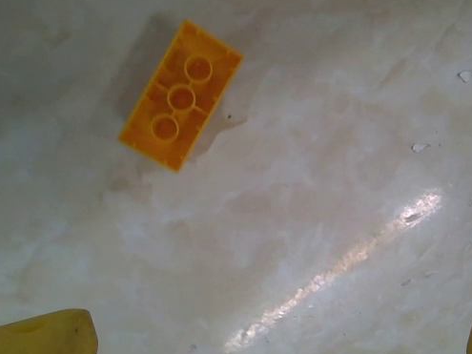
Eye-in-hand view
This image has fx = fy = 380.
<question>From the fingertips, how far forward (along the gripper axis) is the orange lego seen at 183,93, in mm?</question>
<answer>110 mm</answer>
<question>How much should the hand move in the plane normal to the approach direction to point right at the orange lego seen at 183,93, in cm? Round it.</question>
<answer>5 cm left and 4 cm up</answer>
